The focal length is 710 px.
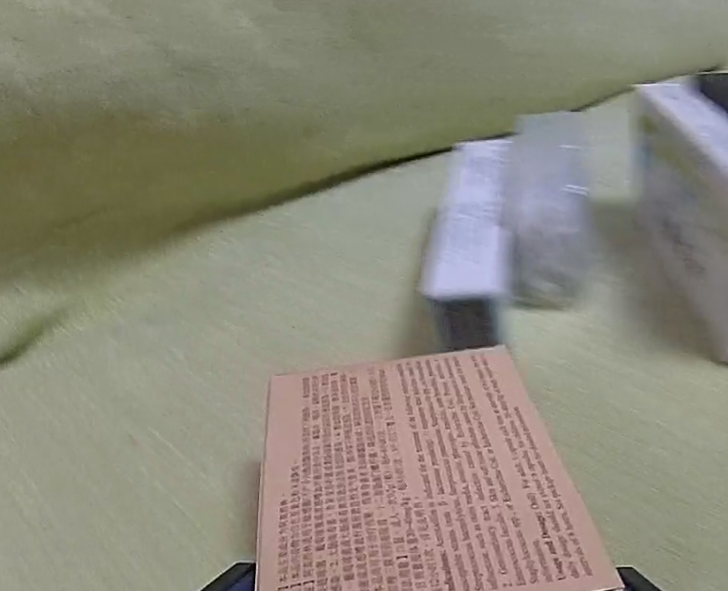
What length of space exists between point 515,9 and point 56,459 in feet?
1.257

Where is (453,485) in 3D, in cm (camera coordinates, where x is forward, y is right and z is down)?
(14.6, 1.9, 4.0)

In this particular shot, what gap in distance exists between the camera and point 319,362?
0.928 ft

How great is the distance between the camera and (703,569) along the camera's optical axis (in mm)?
170

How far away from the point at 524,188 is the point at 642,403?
9.3cm

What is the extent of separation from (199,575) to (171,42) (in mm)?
243

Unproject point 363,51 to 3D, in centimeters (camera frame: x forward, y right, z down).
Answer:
(39.6, -0.3, -14.1)

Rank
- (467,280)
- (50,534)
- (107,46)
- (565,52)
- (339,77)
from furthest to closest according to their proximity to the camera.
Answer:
(565,52), (339,77), (107,46), (467,280), (50,534)

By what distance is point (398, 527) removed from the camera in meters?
0.136

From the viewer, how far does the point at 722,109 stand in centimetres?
25.7

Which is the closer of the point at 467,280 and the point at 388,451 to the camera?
the point at 388,451

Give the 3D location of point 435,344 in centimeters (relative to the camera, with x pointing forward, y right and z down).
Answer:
(28.0, 2.8, 1.9)

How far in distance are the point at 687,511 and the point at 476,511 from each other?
0.091 metres

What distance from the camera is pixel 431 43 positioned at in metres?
0.420

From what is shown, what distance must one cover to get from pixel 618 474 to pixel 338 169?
283mm

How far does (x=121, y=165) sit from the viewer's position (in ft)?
1.104

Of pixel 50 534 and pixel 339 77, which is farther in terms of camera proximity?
pixel 339 77

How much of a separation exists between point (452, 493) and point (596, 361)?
0.130 meters

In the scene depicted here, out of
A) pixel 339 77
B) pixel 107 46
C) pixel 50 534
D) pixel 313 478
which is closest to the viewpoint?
pixel 313 478

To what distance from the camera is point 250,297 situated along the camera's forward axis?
1.110 ft

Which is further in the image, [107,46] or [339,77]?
[339,77]

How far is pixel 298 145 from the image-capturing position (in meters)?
0.407

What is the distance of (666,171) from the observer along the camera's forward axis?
278 millimetres
